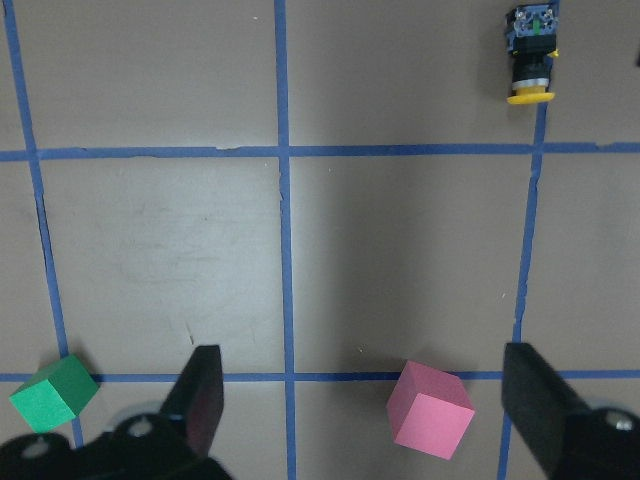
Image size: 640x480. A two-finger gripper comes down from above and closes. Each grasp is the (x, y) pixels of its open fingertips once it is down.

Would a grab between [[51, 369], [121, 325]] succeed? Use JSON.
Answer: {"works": false, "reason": "finger_hits_object"}

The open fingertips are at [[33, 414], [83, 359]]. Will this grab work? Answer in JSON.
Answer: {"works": true}

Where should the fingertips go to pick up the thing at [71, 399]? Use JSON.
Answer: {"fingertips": [[68, 345], [71, 423]]}

